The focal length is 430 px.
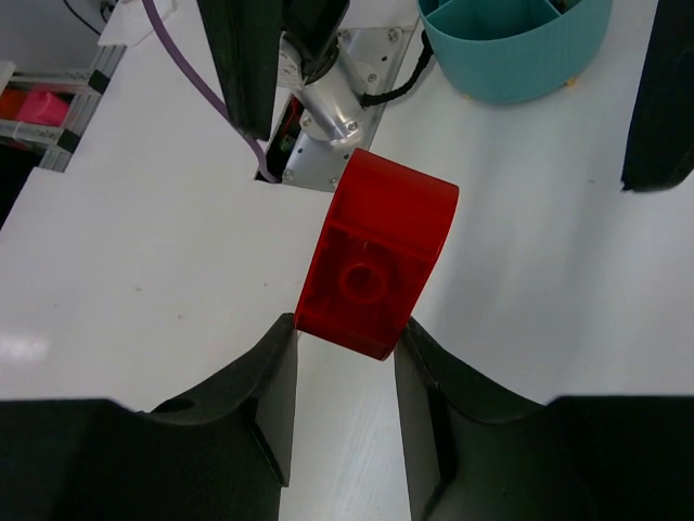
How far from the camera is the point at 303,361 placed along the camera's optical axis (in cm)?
39.6

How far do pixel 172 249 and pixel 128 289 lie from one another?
79mm

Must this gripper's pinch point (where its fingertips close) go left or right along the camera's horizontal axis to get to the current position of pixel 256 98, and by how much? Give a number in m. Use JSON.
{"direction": "left", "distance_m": 0.019}

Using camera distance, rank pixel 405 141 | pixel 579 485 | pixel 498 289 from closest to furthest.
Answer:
pixel 579 485 < pixel 498 289 < pixel 405 141

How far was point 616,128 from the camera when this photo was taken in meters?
0.34

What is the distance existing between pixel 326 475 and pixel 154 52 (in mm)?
665

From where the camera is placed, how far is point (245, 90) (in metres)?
0.09

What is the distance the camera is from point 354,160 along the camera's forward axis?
4.66 inches

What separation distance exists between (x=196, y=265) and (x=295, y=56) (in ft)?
0.84

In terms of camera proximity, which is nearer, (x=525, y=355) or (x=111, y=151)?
(x=525, y=355)

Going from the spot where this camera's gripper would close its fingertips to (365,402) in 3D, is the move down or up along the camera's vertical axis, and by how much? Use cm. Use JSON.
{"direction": "down", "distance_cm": 9.3}

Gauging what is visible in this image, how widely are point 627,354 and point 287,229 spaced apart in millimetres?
318

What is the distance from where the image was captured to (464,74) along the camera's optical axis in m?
0.36

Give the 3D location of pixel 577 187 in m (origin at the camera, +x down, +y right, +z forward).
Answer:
(-0.064, 0.180, 0.344)

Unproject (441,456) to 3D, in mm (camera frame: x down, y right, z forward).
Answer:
(33, 15, 73)

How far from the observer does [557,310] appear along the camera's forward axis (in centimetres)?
32.2

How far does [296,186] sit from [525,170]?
22.9cm

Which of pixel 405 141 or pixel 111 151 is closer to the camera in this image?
pixel 405 141

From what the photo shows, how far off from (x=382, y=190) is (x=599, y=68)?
1.176ft

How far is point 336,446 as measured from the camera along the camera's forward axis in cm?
35.9

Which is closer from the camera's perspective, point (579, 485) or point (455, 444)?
point (579, 485)

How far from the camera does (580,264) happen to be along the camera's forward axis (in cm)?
32.5

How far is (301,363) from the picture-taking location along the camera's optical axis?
396 mm

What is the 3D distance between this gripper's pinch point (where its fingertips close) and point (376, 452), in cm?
23.5

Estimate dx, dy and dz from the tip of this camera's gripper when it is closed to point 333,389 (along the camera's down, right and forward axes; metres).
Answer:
(0.087, -0.016, 0.226)

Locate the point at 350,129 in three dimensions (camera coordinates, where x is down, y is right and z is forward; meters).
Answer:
(-0.140, -0.004, 0.439)

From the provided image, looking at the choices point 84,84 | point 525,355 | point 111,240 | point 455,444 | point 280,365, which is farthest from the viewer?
point 84,84
